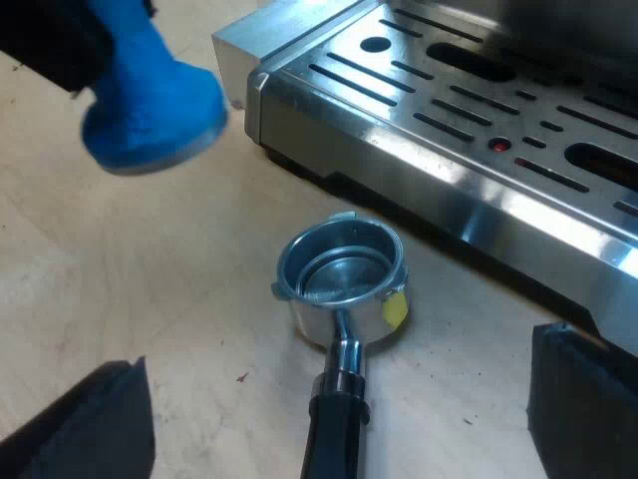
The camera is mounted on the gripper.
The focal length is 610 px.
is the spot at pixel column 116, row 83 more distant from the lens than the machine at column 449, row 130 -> no
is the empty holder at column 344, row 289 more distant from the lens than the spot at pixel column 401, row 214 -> no
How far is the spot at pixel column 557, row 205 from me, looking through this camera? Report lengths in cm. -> roughly 26.8cm
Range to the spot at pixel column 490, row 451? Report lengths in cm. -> roughly 25.4cm
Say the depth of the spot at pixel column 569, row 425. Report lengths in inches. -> roughly 3.7in
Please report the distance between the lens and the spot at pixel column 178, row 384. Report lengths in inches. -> roughly 11.5in
